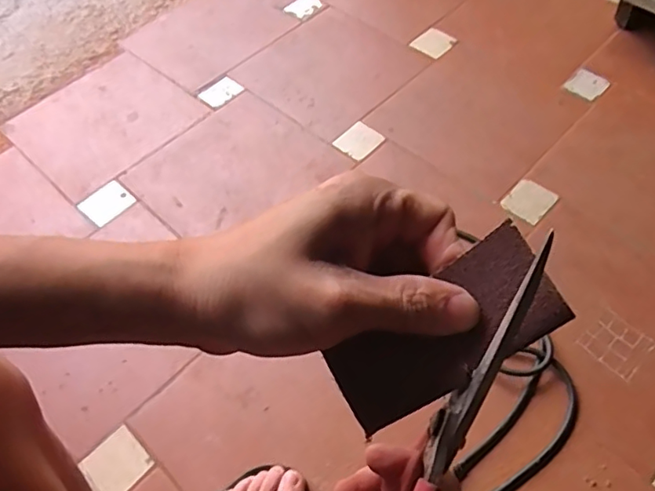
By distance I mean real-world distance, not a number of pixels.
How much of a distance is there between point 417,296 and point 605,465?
0.558 metres

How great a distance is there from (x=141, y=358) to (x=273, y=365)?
19.2 centimetres

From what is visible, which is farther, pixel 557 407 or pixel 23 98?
pixel 23 98

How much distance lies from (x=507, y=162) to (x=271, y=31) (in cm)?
58.8

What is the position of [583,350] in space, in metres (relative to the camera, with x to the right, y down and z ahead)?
(0.344, 0.141, 0.712)

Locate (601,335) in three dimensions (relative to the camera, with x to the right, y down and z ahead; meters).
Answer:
(0.373, 0.122, 0.720)

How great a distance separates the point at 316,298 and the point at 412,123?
2.768 feet

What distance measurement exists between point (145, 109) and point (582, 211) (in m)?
0.812

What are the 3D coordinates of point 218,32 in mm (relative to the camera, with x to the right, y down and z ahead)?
(-232, -456, 1186)

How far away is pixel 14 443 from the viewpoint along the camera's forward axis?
1.056 ft

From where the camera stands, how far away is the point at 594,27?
107.3 centimetres

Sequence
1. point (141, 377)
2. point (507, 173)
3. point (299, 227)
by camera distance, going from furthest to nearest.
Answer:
point (507, 173), point (141, 377), point (299, 227)

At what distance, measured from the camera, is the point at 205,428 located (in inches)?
27.90

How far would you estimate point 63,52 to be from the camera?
1.249 metres

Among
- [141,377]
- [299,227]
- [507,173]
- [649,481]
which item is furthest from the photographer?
[507,173]

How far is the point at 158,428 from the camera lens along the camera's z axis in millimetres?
719

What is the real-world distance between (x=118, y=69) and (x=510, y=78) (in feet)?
2.596

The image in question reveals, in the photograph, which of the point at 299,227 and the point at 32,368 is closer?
the point at 299,227

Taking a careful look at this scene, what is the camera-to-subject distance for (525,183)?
0.878 metres

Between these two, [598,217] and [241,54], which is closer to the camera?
[598,217]

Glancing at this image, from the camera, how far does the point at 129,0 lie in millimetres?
1340

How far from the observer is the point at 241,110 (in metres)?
1.056

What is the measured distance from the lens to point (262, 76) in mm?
1089
